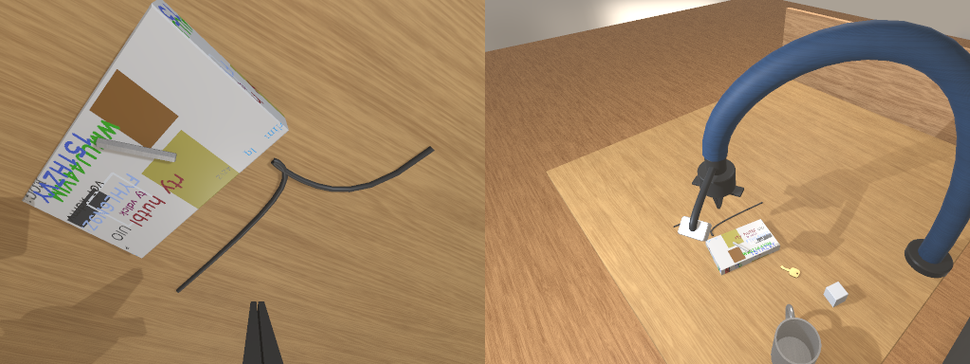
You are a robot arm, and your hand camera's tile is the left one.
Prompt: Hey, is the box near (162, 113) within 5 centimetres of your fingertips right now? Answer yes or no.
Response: no

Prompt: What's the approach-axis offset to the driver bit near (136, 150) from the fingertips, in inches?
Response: 2.8 inches

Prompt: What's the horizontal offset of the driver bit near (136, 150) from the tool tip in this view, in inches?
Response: left: 2.4 inches

